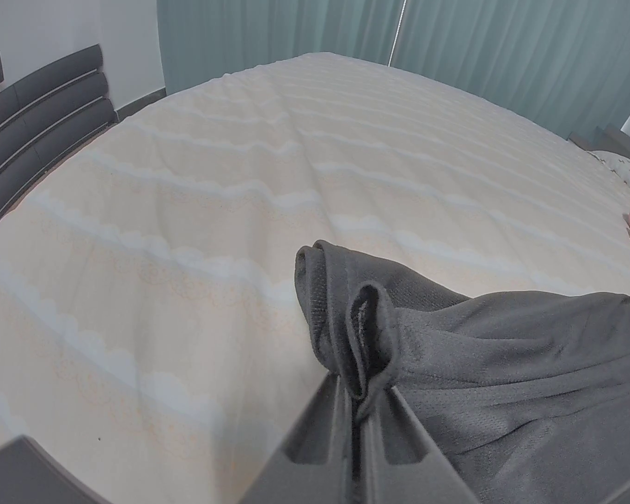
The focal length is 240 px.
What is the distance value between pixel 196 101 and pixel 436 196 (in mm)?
388

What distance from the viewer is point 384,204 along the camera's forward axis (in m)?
0.200

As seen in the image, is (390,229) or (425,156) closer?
(390,229)

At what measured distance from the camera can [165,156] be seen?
0.234 meters

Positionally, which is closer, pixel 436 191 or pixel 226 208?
pixel 226 208

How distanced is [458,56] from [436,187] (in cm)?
137.6

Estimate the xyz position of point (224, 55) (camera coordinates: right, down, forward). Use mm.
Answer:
(-652, -1291, 1291)

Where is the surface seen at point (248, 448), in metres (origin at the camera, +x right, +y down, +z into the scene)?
(-0.032, 0.086, 0.088)

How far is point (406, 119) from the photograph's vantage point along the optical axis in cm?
36.2

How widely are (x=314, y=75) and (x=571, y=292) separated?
2.195 ft

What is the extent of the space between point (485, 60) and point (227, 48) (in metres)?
1.581

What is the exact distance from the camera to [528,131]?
574 millimetres

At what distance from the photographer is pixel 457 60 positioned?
0.940 metres

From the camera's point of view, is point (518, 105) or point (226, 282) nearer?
point (226, 282)

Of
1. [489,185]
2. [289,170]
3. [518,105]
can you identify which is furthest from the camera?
[518,105]

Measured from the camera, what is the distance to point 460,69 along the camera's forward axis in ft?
3.177

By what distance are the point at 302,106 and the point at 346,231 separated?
0.916 ft

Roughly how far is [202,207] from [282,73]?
1.688 feet

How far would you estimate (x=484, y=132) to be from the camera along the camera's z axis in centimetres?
40.5

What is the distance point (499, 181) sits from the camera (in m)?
0.265

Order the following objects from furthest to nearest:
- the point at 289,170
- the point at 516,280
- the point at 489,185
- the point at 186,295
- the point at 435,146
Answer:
the point at 435,146, the point at 489,185, the point at 289,170, the point at 516,280, the point at 186,295

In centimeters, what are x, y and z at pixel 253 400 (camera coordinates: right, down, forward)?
(-3.0, 6.9, 10.2)

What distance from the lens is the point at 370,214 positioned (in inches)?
7.46
